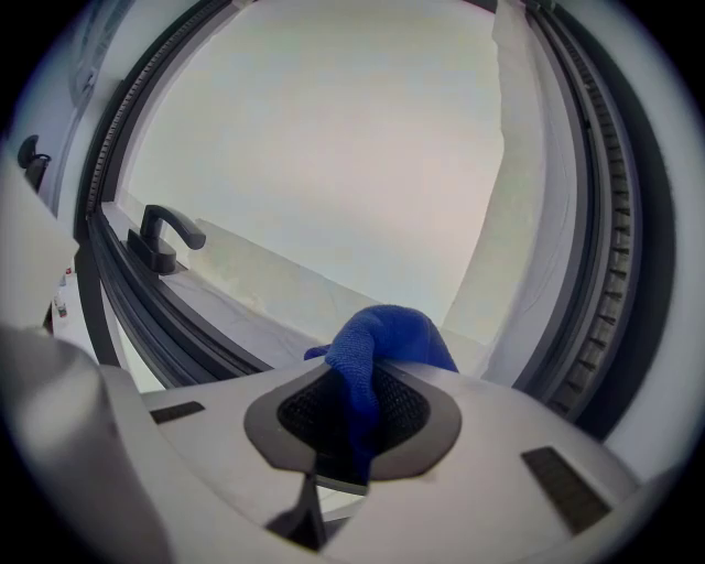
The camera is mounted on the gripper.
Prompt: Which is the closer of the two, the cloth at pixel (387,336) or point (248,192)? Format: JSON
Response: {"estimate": "cloth at pixel (387,336)"}

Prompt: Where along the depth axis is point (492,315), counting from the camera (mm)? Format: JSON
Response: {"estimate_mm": 113}

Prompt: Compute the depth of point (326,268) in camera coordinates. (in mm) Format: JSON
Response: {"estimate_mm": 124}

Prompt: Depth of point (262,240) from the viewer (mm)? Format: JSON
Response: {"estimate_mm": 126}

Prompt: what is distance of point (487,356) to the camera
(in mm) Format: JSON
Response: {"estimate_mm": 110}

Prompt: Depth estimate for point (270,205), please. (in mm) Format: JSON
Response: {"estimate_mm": 121}

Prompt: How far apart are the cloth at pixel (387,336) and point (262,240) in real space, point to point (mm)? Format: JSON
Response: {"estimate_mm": 120}

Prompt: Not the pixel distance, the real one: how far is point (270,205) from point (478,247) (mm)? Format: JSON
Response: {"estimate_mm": 169}

